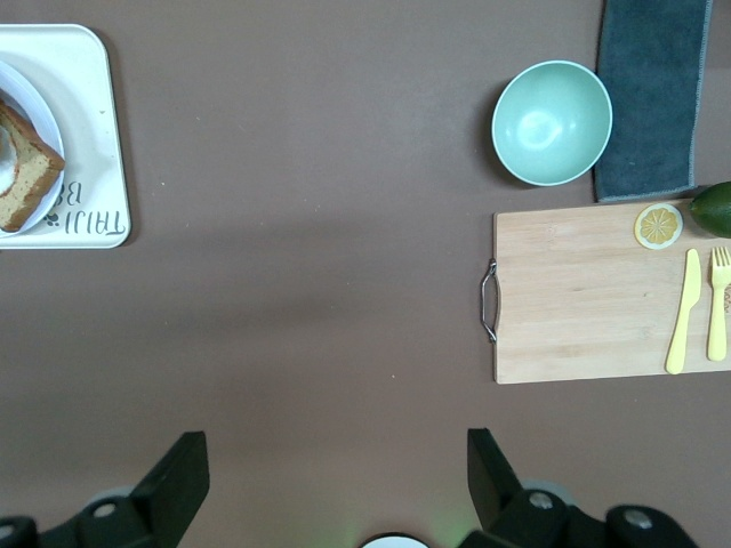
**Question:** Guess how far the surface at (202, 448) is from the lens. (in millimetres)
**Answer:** Looks like 144 millimetres.

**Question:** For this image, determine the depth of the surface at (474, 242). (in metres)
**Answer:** It's roughly 0.572 metres from the lens.

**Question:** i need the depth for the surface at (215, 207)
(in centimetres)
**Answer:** I'd estimate 56.8 centimetres.

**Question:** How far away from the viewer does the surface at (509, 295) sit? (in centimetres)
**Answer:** Depth: 57.7 centimetres.

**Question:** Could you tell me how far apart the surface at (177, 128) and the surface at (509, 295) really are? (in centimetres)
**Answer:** Around 47.1 centimetres, point to point.

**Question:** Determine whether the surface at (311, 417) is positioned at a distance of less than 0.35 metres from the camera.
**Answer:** no

